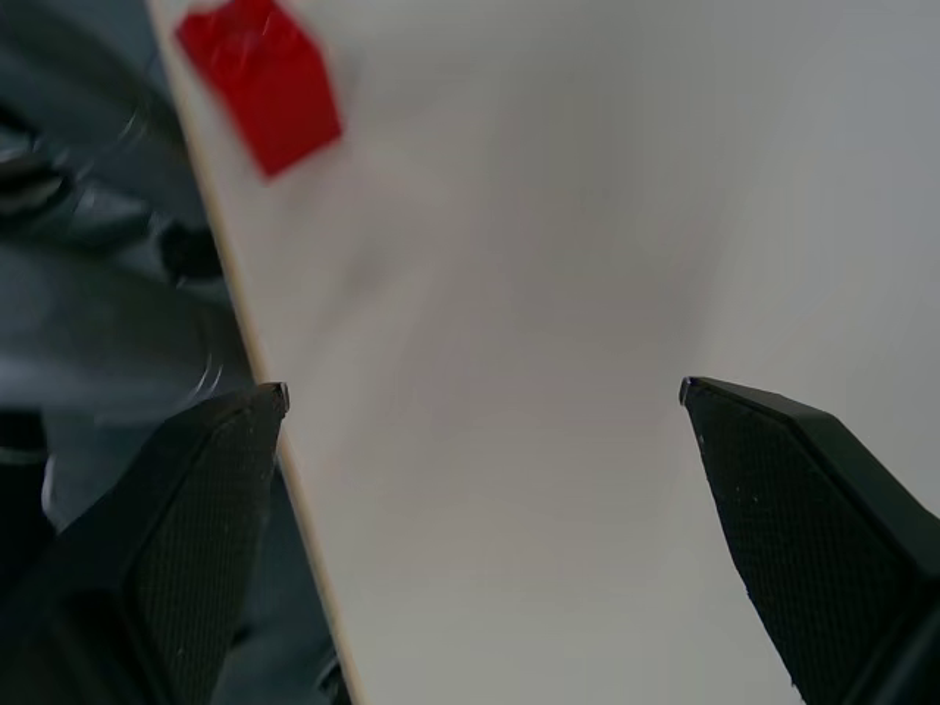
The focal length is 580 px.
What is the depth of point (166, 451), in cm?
7.0
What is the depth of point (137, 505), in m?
0.062
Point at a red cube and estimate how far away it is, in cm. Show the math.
Location: (246, 47)
Edge pixels: (225, 100), (314, 42)
Size in the image = sqrt((314 - 225)**2 + (100 - 42)**2) = 106 px
True size ~ 3.0 cm
Distance = focal length * true size / size in the image = 580 * 3.0 / 106 = 16.4 cm
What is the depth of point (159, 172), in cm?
54.3
